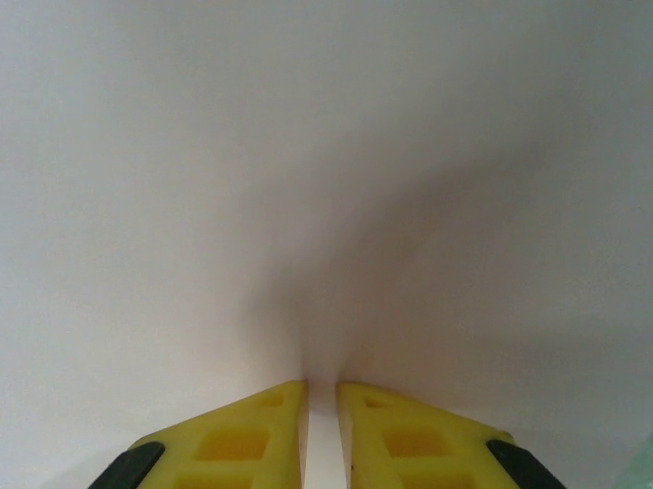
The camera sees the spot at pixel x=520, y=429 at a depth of 9.1 centimeters.
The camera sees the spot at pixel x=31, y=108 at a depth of 7.5 centimeters.
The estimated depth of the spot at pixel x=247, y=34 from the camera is 6.0 centimeters.
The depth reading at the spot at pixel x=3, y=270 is 10.2 centimeters.
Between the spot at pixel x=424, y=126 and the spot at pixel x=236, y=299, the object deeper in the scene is the spot at pixel x=236, y=299.
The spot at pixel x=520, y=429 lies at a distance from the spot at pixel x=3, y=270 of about 13.3 centimeters.
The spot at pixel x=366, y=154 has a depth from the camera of 6.7 centimeters.
